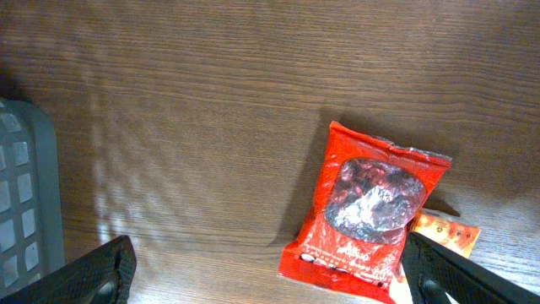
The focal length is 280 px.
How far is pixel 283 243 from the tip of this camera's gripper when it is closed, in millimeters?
217

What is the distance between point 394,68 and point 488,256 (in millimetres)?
216

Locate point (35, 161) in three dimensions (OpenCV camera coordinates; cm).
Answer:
(-23.9, 0.9, 27.5)

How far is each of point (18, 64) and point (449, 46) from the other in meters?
0.44

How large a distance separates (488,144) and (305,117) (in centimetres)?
17.6

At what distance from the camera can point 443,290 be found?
0.07 metres

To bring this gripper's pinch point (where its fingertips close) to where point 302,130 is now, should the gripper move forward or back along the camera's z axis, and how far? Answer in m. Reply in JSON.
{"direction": "forward", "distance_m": 0.181}

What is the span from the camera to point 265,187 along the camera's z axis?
29.1 centimetres

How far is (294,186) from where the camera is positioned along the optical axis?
28.7cm

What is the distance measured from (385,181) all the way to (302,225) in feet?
0.33

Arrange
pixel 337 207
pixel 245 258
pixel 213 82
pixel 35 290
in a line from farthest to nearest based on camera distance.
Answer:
pixel 245 258 > pixel 213 82 > pixel 337 207 > pixel 35 290

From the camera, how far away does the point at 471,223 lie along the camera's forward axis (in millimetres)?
274

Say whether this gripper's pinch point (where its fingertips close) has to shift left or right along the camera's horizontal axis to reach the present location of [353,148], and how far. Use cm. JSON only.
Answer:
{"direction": "right", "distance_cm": 7.6}

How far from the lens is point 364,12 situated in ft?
0.82

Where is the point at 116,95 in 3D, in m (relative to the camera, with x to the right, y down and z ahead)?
(-0.164, -0.060, 0.289)

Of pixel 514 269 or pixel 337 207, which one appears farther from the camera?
pixel 514 269

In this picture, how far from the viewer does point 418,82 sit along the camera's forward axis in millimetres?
255

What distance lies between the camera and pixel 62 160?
310 millimetres

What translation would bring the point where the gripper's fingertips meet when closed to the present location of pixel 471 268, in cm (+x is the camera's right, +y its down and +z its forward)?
(5.3, -0.3, -2.5)

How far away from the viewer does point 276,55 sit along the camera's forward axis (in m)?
0.27

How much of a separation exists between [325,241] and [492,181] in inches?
6.86

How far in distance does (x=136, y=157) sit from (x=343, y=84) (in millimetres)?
233

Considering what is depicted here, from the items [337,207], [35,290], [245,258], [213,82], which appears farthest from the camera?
[245,258]

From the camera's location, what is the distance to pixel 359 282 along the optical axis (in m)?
0.27

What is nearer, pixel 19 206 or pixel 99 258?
pixel 99 258

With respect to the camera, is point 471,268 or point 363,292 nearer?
point 471,268

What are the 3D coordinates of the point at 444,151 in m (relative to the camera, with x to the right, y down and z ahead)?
(0.169, -0.001, 0.265)
